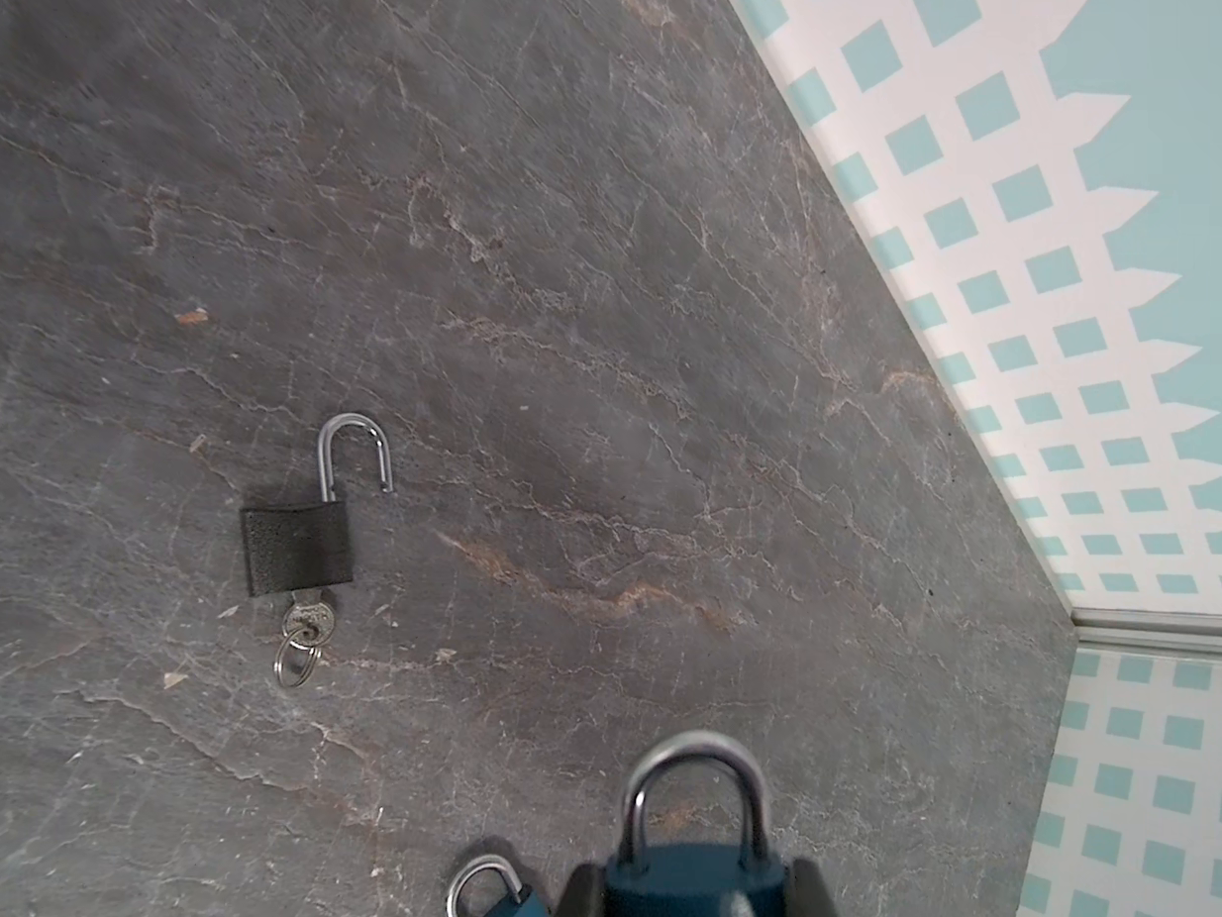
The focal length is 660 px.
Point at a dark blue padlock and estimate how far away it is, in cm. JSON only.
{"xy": [694, 899], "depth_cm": 8.1}
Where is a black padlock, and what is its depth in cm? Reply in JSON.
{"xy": [298, 544], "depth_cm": 22.9}
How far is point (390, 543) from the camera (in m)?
0.26
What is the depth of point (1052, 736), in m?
0.66
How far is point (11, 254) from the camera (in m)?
0.19
